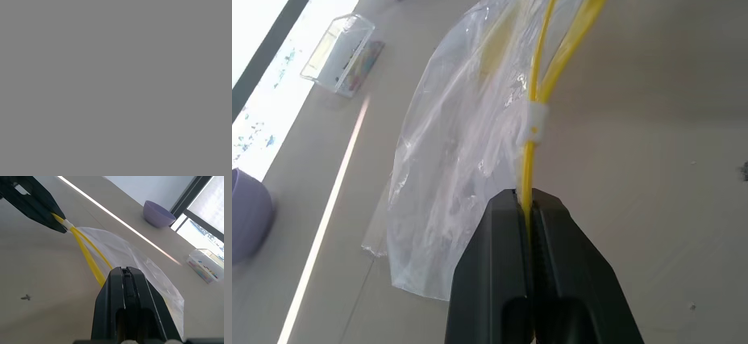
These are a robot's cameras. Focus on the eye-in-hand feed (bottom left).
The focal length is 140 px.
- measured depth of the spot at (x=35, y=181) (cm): 15.4
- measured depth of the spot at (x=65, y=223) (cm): 17.1
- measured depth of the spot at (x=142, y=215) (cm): 56.9
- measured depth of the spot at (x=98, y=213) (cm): 39.2
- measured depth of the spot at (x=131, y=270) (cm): 8.1
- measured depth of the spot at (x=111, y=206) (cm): 48.4
